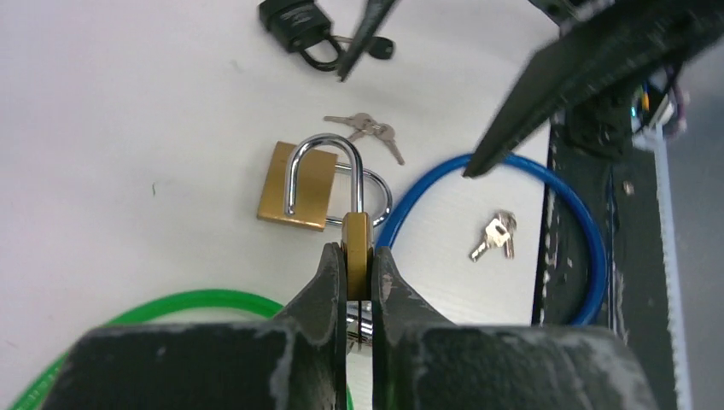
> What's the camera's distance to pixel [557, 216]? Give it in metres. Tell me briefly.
Pixel [557, 216] sits about 0.331 m away.
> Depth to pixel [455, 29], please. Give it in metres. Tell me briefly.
I'd say 0.415 m.
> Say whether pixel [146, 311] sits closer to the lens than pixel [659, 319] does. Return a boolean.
true
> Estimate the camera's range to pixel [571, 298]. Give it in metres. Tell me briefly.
That's 0.300 m.
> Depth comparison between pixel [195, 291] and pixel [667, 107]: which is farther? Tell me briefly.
That would be pixel [667, 107].
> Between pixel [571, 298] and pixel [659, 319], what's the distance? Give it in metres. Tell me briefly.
The distance is about 0.078 m.
